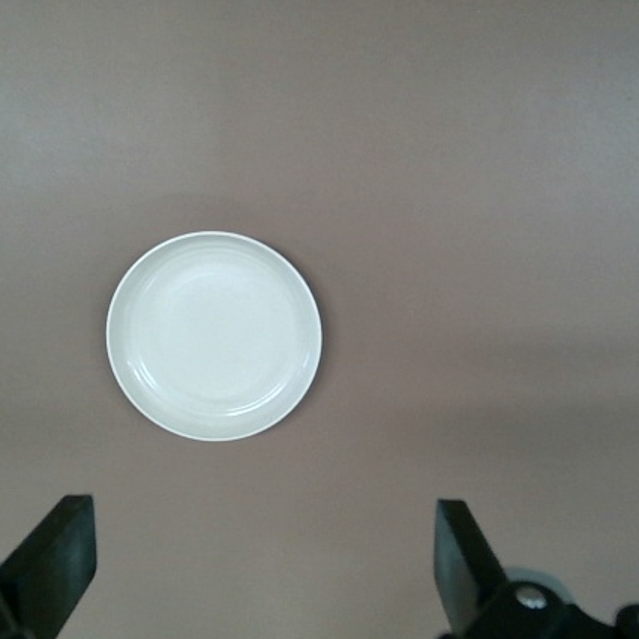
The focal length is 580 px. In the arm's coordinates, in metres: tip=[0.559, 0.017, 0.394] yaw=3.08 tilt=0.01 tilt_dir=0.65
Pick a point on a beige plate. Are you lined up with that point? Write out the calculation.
Beige plate: at (215, 333)
Where the gripper would land: (296, 314)
Gap right in the picture ~ -0.078 m
Gap up in the picture ~ -0.019 m
Picture right, in the arm's axes = (cos(yaw), sin(yaw)) = (cos(3.08), sin(3.08)) = (-0.998, 0.062)
Picture up, in the arm's axes = (-sin(yaw), cos(yaw)) = (-0.062, -0.998)
Move = gap right * picture right + gap up * picture up = -0.078 * (-0.998, 0.062) + (-0.019) * (-0.062, -0.998) = (0.079, 0.014) m
New position = tip + move = (0.559, 0.017) + (0.079, 0.014) = (0.638, 0.031) m
Length of the move = sqrt(0.079**2 + 0.014**2) = 0.080 m
Lined up (within 0.02 m)? 0.080 >= 0.02, so no
